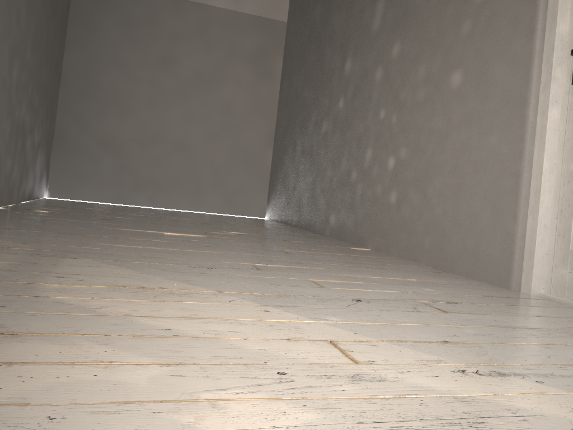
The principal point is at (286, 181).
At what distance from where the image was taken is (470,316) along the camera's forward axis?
1.61 m

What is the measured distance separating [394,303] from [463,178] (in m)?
1.28

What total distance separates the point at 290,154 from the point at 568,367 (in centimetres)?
471

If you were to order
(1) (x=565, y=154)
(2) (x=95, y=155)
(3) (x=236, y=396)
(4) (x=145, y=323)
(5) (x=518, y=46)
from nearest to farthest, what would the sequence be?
(3) (x=236, y=396)
(4) (x=145, y=323)
(1) (x=565, y=154)
(5) (x=518, y=46)
(2) (x=95, y=155)

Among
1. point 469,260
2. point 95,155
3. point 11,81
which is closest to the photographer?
point 469,260

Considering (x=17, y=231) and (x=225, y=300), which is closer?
(x=225, y=300)

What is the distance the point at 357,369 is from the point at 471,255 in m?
1.81

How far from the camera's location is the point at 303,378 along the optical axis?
89cm

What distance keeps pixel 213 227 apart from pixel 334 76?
73.4 inches

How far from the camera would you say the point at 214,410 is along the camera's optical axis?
723mm

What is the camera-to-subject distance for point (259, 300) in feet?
4.92

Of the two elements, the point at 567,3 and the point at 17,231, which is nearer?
the point at 567,3

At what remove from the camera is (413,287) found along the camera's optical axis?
6.78 ft

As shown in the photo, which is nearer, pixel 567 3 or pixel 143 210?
pixel 567 3

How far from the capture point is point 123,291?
1.42 meters

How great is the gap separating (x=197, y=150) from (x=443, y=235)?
4.03 m

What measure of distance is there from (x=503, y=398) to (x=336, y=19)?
174 inches

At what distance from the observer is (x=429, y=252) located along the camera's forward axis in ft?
9.66

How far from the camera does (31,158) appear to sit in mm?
4609

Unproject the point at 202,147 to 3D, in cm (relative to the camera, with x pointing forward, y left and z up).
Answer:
(627, 107, 43)

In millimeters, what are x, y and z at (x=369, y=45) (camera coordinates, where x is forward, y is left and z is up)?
(4062, -682, 1111)

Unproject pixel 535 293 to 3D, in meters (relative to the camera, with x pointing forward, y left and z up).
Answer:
(2.25, -1.13, -0.51)

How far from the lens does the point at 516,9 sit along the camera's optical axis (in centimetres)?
248
